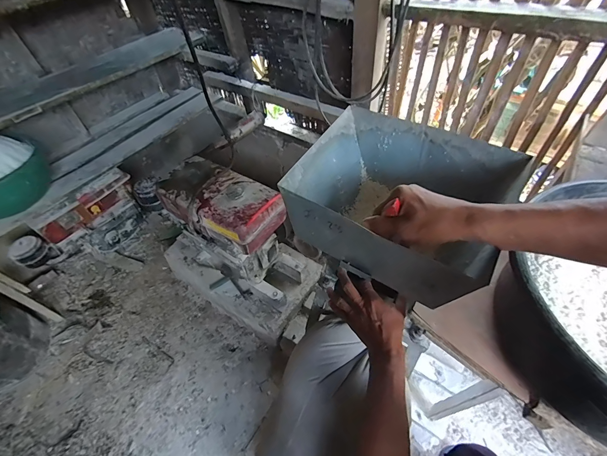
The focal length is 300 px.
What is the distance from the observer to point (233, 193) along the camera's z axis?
3.405ft

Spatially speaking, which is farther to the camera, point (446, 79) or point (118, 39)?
point (118, 39)

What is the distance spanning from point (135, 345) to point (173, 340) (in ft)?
0.597

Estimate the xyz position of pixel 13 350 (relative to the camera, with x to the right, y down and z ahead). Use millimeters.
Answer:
(-1221, 516, 1262)

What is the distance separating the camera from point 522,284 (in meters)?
0.389

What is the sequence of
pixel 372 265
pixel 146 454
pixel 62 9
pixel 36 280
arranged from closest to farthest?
pixel 372 265 → pixel 146 454 → pixel 62 9 → pixel 36 280

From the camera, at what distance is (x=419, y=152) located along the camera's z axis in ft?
1.628

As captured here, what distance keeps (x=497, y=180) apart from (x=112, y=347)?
1687 millimetres

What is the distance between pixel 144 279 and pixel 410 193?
1683 millimetres

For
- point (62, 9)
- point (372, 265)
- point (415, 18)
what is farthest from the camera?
point (62, 9)

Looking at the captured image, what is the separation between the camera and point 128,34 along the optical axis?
1.645m

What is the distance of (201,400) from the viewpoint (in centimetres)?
127.4

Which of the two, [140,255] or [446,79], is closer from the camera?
[446,79]

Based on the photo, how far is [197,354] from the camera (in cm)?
139.2

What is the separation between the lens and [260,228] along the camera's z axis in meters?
1.030

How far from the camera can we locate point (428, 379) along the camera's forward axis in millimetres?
1161

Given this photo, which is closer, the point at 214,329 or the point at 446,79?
the point at 446,79

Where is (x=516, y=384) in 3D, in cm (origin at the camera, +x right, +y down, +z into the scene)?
(33.2, 24.4, 46.8)

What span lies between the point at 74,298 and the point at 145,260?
0.395 metres

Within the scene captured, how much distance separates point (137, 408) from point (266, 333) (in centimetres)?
62.2

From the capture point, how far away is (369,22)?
0.970m

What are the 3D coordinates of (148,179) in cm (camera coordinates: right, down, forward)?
(-63.9, -19.8, 123.4)

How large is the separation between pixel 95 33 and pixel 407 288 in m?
1.998
